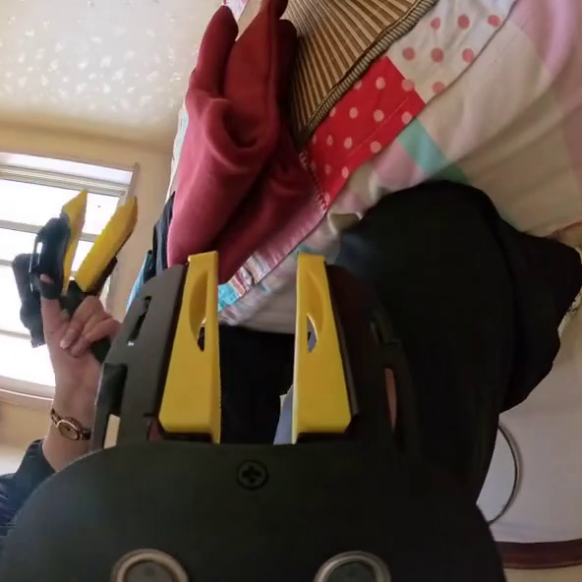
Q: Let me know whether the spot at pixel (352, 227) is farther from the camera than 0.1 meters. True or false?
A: True.
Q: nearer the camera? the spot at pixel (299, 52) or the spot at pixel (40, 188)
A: The spot at pixel (299, 52) sits closer.
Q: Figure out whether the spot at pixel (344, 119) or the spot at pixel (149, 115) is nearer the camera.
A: The spot at pixel (344, 119) is nearer.
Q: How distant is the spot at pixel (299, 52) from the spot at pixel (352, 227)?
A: Straight line: 0.238 meters.
